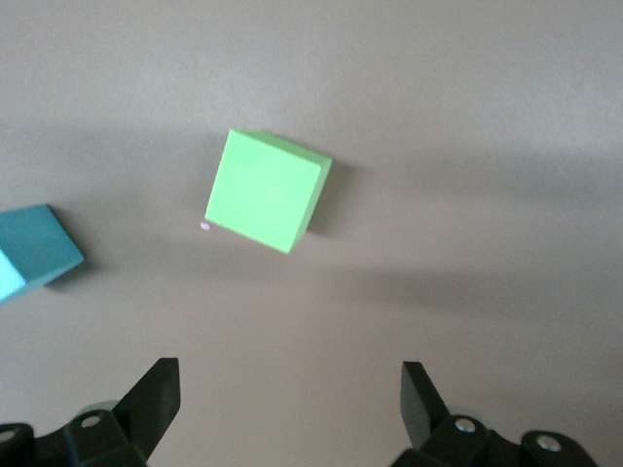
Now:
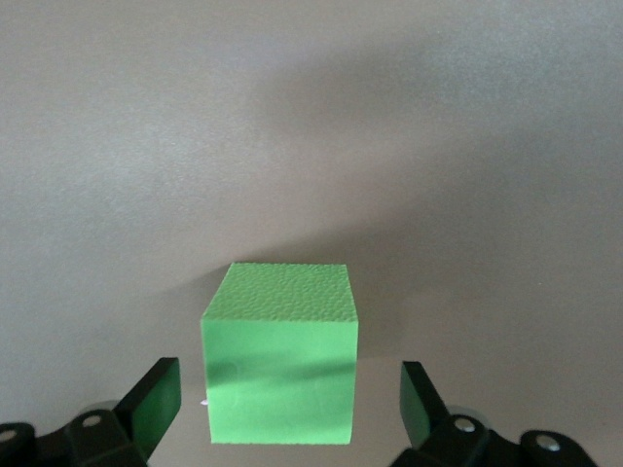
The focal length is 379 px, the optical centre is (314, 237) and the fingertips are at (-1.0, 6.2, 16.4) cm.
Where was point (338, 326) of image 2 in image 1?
[307, 164]
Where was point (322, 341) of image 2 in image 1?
[294, 172]
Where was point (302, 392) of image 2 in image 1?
[270, 199]
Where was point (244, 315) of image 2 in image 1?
[255, 137]
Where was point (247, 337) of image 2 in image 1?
[252, 152]
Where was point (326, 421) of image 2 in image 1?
[278, 225]
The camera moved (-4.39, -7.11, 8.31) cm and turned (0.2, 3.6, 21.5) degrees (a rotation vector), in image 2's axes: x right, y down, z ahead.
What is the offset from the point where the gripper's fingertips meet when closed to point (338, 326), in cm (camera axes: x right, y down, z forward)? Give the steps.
Same point in image 1: (307, 164)
Lens distortion: small
Without the rotation = (307, 164) rotated by (-0.2, -3.6, -21.5) degrees = (257, 177)
Disparity in y = 177 - 326 = -149 px
Pixels from centre = 177 - 237 = -60 px
Depth = (focal length * move down - pixels from centre * move ahead) / disparity = (379 * (-7.11) - (-60) * 8.31) / (-149) = (-2694.69 - (-498.6)) / (-149) = -2196.09 / (-149) = 14.7 cm
Right of the camera = (x - centre x) * depth / focal length = (338 - 314) * 14.7 / 379 = 0.9 cm
Down from the camera = (y - centre y) * depth / focal length = (326 - 237) * 14.7 / 379 = 3.5 cm
Offset = (right, down, depth) - fingertips = (0.9, 3.5, 14.7) - (-1.0, 6.2, 16.4) = (1.9, -2.7, -1.7) cm
Is that point where the fingertips would close? no
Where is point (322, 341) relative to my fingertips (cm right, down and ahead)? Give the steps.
Same point in image 1: (294, 172)
Lens distortion: small
Without the rotation = (294, 172) rotated by (-0.2, -3.6, -21.5) degrees = (248, 189)
Disparity in y = 189 - 341 = -152 px
Pixels from centre = 189 - 237 = -48 px
Depth = (focal length * move down - pixels from centre * move ahead) / disparity = (379 * (-7.11) - (-48) * 8.31) / (-152) = (-2694.69 - (-398.88)) / (-152) = -2295.81 / (-152) = 15.1 cm
Right of the camera = (x - centre x) * depth / focal length = (322 - 314) * 15.1 / 379 = 0.3 cm
Down from the camera = (y - centre y) * depth / focal length = (341 - 237) * 15.1 / 379 = 4.1 cm
Offset = (right, down, depth) - fingertips = (0.3, 4.1, 15.1) - (-1.0, 6.2, 16.4) = (1.3, -2.1, -1.3) cm
Is that point where the fingertips would close? no
